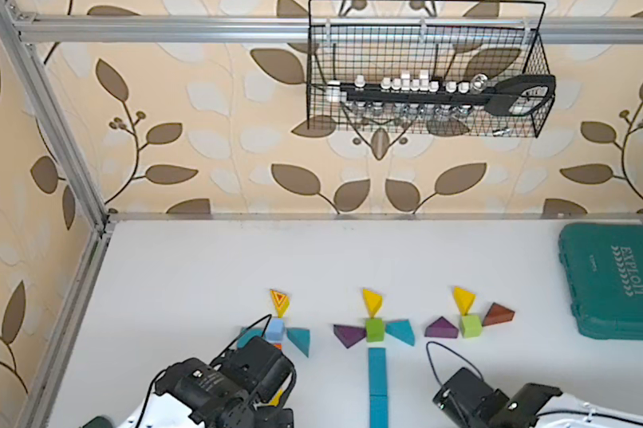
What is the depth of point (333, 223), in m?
1.232
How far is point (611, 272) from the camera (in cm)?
107.8
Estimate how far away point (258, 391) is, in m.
0.645
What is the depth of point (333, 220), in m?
1.254
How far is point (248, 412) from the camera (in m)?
0.596
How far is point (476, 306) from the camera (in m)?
1.082
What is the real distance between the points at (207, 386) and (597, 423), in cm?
37.8
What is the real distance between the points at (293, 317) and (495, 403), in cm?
46.3
